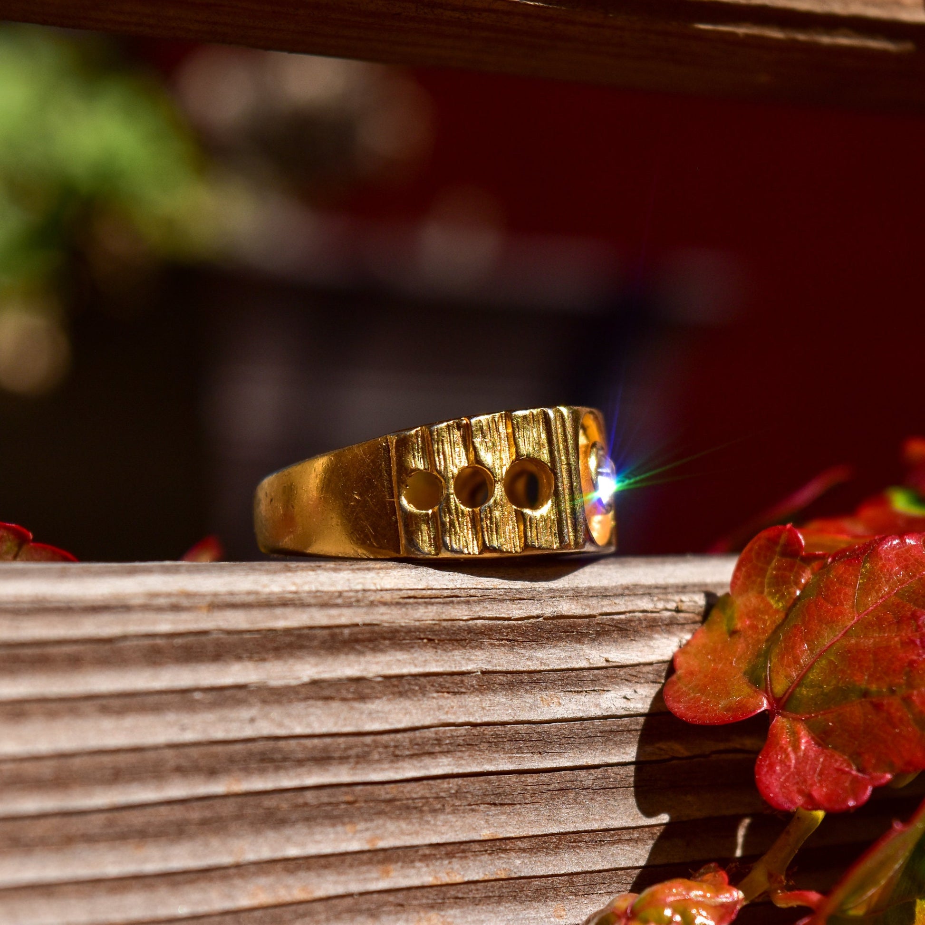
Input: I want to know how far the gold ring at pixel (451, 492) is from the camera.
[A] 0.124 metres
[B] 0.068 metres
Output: B
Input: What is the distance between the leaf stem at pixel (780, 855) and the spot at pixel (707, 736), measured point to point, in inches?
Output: 0.3 inches
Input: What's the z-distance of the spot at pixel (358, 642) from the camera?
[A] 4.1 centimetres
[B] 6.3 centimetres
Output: B
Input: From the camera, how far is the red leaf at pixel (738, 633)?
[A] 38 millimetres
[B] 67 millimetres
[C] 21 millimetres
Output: B
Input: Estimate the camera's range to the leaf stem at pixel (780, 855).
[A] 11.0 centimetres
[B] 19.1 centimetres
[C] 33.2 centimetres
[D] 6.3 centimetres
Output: D
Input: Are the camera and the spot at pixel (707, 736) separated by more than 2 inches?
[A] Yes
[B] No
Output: A
